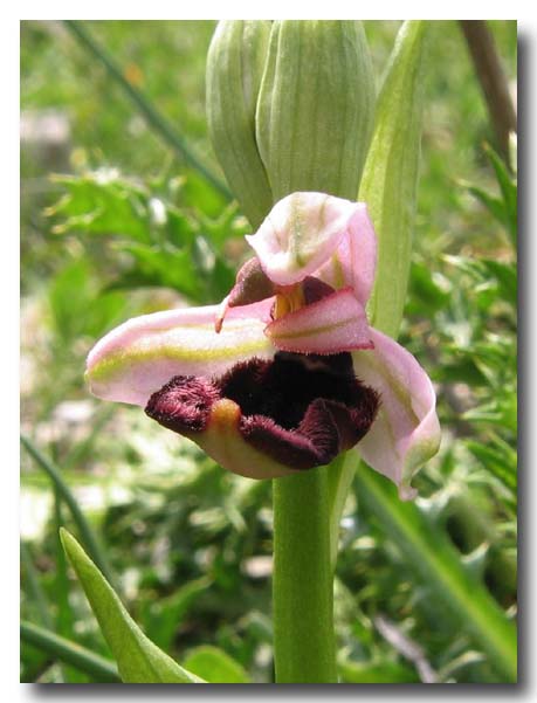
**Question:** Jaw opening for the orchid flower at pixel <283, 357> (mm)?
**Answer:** 29

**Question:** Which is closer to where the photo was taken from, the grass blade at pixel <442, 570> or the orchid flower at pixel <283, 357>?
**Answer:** orchid flower

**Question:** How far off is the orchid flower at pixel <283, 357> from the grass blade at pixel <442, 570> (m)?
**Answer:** 0.056

